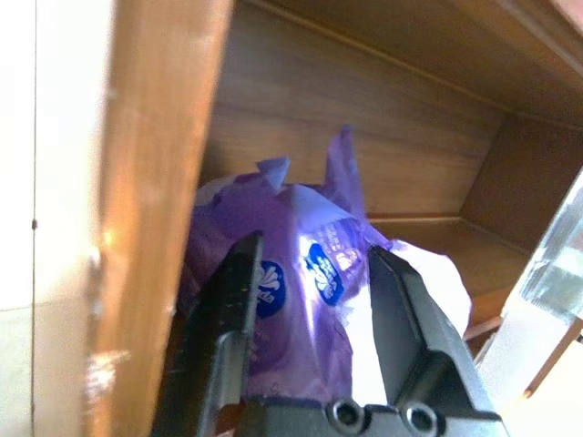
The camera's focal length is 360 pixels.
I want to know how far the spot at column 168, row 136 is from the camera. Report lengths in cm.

7.9 cm

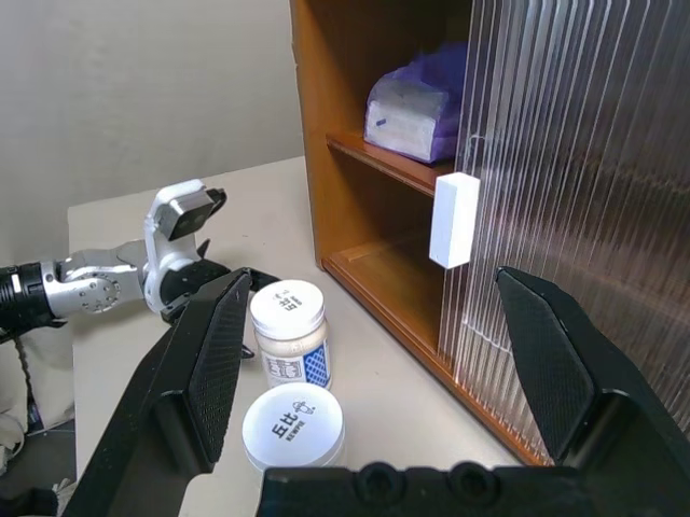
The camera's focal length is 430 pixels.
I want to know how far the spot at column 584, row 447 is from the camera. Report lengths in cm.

7.3 cm

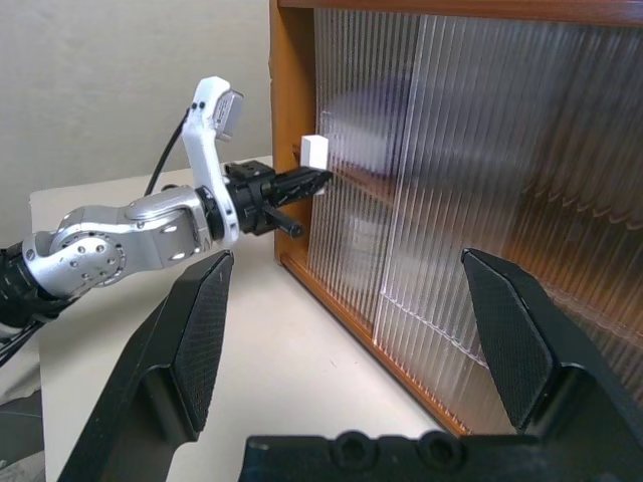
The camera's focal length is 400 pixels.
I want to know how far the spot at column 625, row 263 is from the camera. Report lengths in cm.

16.7 cm

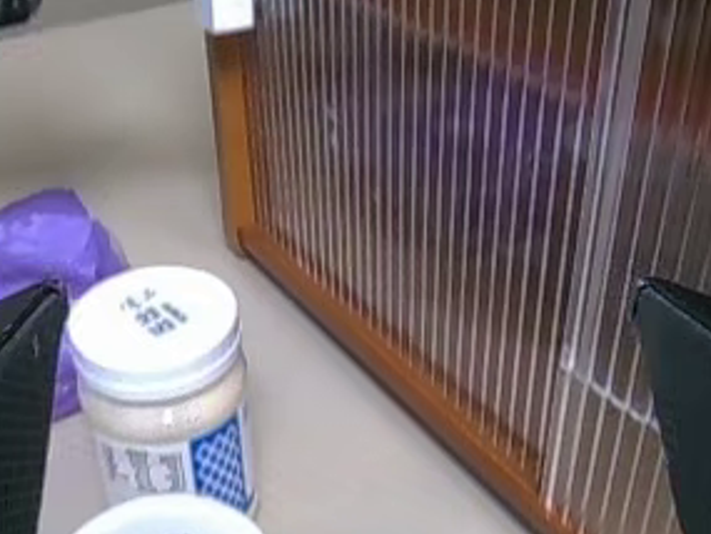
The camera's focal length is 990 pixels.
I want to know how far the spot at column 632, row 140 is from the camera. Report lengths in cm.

23.3 cm

